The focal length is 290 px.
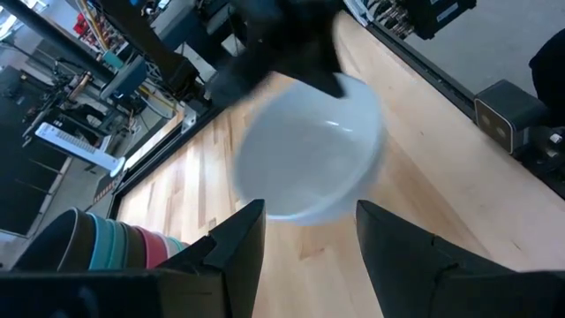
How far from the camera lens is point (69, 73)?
159.17 inches

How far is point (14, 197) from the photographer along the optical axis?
4.18 m

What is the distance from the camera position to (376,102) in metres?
0.23

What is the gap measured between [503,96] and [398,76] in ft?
0.55

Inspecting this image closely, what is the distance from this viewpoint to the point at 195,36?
0.88 m

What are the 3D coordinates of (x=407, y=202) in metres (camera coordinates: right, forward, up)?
(0.121, 0.281, -0.040)

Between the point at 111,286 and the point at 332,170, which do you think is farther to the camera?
the point at 332,170

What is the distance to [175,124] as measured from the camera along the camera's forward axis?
0.79 meters

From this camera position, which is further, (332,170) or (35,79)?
(35,79)

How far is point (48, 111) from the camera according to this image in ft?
11.23

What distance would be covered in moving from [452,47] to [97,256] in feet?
4.78

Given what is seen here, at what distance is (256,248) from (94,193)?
4.25m

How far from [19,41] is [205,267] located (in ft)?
17.46

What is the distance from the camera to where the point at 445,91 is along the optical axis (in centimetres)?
31.7

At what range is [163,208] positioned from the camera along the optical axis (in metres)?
0.59

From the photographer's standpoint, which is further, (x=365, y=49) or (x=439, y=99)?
(x=365, y=49)

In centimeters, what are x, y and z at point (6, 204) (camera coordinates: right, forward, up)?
(-403.2, 410.1, -61.9)

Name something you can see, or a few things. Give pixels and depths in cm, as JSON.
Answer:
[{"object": "white bowl", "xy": [309, 150], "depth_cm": 29.4}]
